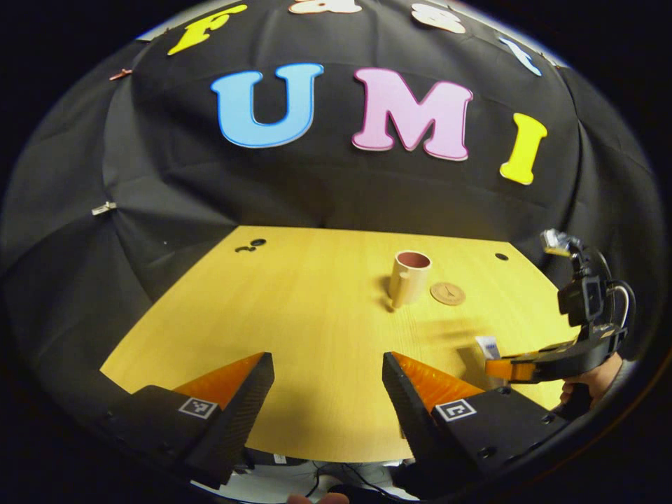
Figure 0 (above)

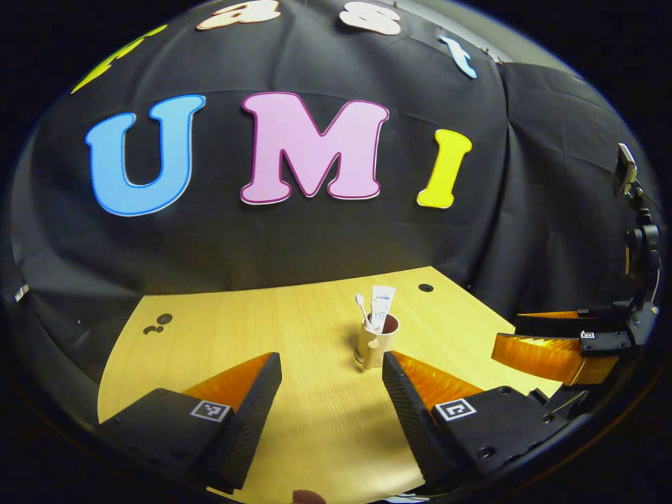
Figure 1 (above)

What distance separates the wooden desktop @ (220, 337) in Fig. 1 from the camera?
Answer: 46 cm
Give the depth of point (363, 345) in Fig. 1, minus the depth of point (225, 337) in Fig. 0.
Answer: 6 cm
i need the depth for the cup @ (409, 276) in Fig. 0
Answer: 39 cm
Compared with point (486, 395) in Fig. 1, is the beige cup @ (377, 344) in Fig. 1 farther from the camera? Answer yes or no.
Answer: yes
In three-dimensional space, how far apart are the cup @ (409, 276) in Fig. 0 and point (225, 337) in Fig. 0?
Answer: 36 cm
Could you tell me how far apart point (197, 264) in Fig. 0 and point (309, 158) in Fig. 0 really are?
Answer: 48 cm
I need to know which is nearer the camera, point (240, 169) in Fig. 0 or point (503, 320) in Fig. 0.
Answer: point (503, 320) in Fig. 0
